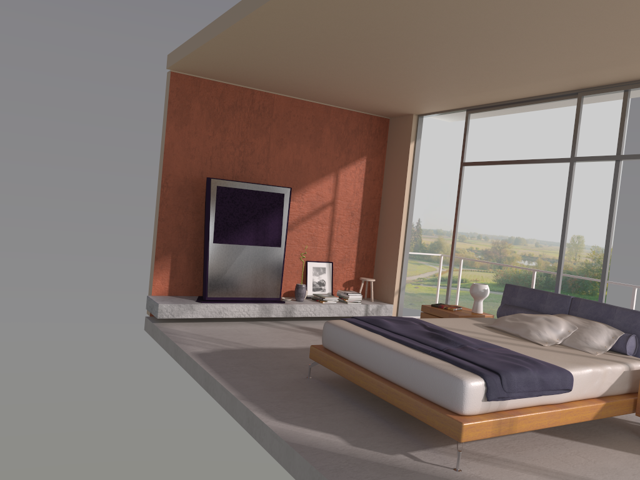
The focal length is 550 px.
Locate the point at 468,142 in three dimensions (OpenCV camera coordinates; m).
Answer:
(6.58, -4.31, 24.55)

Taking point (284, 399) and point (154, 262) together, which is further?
point (154, 262)

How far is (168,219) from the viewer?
23.5ft

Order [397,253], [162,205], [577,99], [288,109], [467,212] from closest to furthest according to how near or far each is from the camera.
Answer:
[577,99] < [162,205] < [288,109] < [397,253] < [467,212]

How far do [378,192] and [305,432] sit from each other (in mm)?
5454

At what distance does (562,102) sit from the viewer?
6718 millimetres

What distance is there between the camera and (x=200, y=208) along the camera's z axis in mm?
7369

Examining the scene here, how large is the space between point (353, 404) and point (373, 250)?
4490 mm

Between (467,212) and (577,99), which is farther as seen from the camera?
(467,212)

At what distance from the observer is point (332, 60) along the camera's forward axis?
5879 millimetres

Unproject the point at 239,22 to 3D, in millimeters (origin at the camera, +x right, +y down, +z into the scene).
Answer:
(-724, -1942, 4955)

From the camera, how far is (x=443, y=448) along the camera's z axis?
3.84m

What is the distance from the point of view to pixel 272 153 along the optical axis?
7.83 m

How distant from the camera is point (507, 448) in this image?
3.95m

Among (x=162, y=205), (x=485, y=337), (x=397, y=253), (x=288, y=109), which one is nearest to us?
(x=485, y=337)

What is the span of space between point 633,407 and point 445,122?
846 inches

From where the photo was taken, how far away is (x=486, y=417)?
12.0 feet

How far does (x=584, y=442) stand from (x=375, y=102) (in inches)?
200

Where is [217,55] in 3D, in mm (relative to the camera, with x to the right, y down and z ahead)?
(-1125, -2034, 6103)

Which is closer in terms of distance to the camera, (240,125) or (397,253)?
(240,125)

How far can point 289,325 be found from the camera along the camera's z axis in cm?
747

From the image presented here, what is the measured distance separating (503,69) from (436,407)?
3550mm

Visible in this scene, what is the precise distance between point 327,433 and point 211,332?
3.02 m
